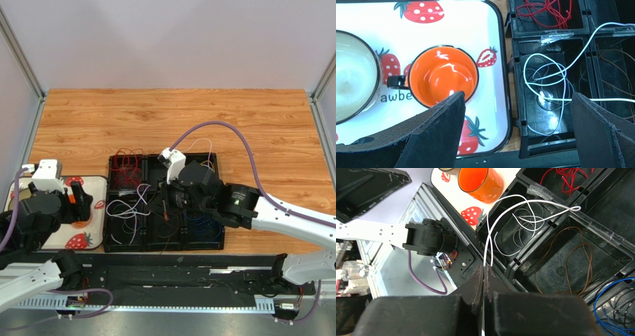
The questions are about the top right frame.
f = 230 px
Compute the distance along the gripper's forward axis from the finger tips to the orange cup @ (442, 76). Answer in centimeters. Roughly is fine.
About 15 cm.
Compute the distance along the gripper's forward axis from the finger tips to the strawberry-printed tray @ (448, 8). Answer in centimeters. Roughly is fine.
About 26 cm.
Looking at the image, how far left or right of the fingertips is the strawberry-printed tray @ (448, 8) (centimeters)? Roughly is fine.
Left 13 cm.
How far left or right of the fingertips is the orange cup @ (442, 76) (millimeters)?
Left 125 mm.
